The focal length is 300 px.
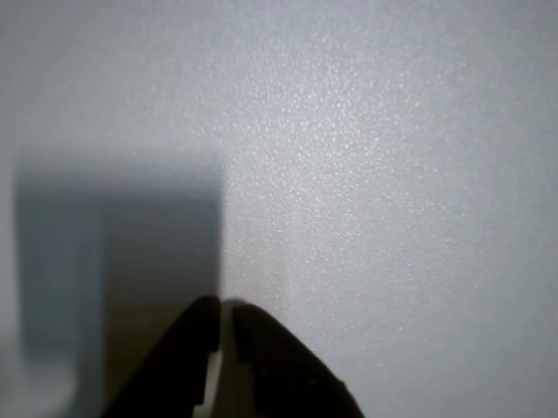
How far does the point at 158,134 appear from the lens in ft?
0.275

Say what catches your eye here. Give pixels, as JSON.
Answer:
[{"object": "mat", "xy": [393, 175]}]

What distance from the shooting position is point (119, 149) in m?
0.085
